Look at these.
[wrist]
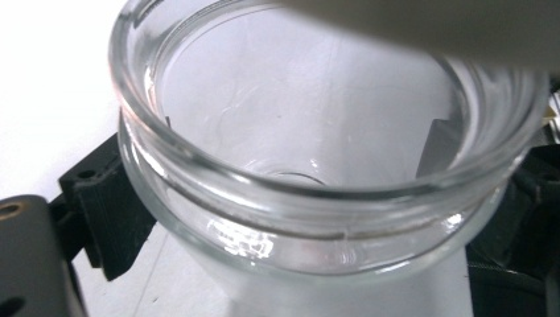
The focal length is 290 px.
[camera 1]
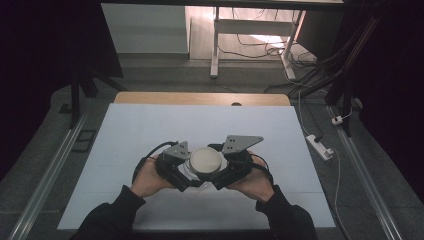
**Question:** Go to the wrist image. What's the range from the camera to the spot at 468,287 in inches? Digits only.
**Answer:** 7.3

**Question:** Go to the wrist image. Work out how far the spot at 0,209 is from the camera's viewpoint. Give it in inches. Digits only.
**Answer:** 2.7

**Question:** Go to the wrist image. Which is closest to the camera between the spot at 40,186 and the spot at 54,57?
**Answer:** spot at 40,186

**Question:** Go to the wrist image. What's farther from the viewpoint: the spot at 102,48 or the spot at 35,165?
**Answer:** spot at 102,48

